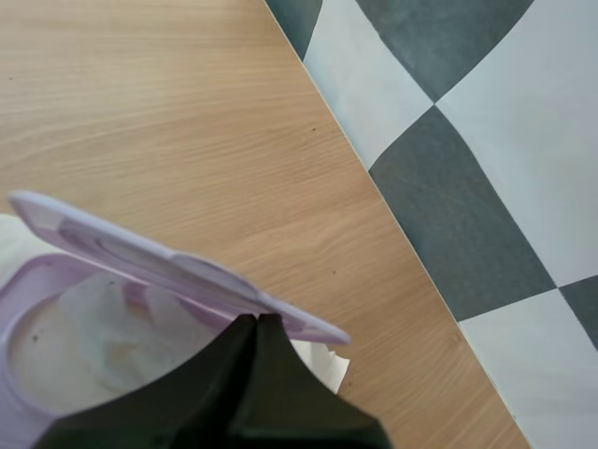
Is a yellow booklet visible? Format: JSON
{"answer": false}

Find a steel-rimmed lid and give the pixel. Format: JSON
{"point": null}

Less than 30 cm between the lens and the raised thin purple plastic lid at column 178, row 267? Format: JSON
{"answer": true}

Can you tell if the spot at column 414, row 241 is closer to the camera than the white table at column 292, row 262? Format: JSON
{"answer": null}

